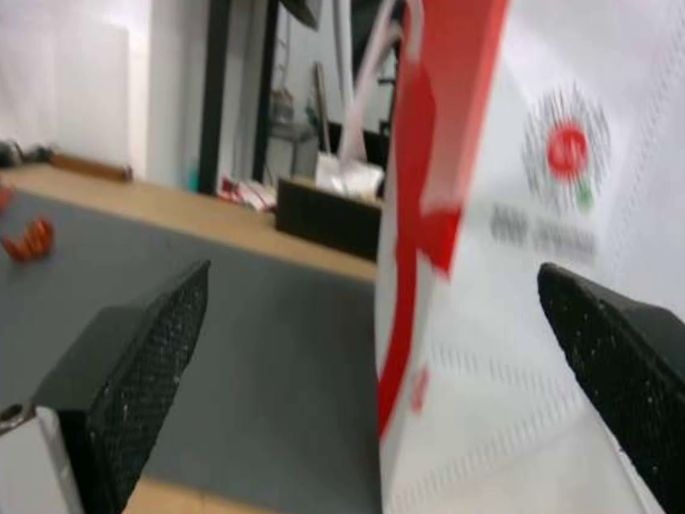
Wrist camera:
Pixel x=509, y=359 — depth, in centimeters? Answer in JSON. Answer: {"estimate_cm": 21.8}
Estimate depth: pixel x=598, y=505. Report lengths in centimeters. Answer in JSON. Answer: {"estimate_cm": 23.0}
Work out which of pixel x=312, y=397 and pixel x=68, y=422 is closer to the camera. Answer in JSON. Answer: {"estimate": "pixel x=68, y=422"}
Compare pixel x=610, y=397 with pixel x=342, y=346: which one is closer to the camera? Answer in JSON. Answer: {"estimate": "pixel x=610, y=397"}
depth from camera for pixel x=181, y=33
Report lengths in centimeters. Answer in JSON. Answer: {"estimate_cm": 90.3}
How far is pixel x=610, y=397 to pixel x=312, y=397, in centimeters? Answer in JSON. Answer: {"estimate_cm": 27.7}
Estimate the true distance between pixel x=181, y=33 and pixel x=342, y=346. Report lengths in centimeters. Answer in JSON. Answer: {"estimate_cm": 75.7}
